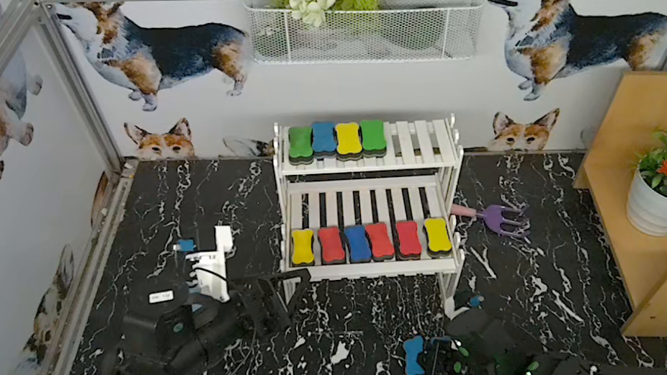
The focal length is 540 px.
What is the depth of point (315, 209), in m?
0.983
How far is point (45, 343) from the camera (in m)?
0.992
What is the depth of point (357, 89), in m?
1.144
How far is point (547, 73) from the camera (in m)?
1.124
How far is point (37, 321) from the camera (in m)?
0.963
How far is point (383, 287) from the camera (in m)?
1.021
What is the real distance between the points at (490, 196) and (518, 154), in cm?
16.3
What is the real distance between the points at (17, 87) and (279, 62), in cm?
44.2
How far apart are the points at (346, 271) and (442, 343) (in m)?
0.194
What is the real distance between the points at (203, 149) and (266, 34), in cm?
44.7
